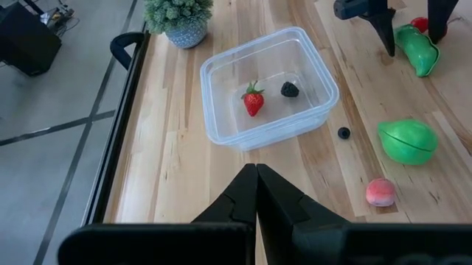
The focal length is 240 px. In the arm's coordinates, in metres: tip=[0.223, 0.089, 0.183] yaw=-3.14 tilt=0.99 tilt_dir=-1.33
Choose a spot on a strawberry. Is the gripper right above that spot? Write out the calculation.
Strawberry: at (253, 98)
Spot straight below the gripper: (307, 245)
Offset right in the picture ≈ -0.045 m
Offset up in the picture ≈ 0.201 m
Picture right, in the arm's axes = (cos(yaw), sin(yaw)) = (cos(-3.14), sin(-3.14)) = (-1.000, -0.002)
Picture up, in the arm's axes = (-sin(yaw), cos(yaw)) = (0.002, -1.000)
Move = offset right · picture right + offset up · picture up = -0.045 · (-1.000, -0.002) + 0.201 · (0.002, -1.000) = (0.045, -0.201) m
New position = tip + move = (0.223, 0.089) + (0.045, -0.201) = (0.268, -0.112) m
Distance to move = √(0.045² + (-0.201)²) = 0.206 m
Lined up (within 0.02 m)? 0.206 ≥ 0.02, so no
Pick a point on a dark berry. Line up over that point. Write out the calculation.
Dark berry: at (289, 91)
Spot straight below the gripper: (307, 245)
Offset right in the picture ≈ 0.007 m, after correcting for the viewing angle (in raw pixels, the point is left of the landing spot)
Offset up in the picture ≈ 0.211 m
Picture right, in the arm's axes = (cos(yaw), sin(yaw)) = (cos(-3.14), sin(-3.14)) = (-1.000, -0.002)
Picture up, in the arm's axes = (-sin(yaw), cos(yaw)) = (0.002, -1.000)
Move = offset right · picture right + offset up · picture up = 0.007 · (-1.000, -0.002) + 0.211 · (0.002, -1.000) = (-0.007, -0.211) m
New position = tip + move = (0.223, 0.089) + (-0.007, -0.211) = (0.216, -0.122) m
Distance to move = √((-0.007)² + (-0.211)²) = 0.211 m
Lined up to begin with (within 0.02 m)? 0.211 ≥ 0.02, so no
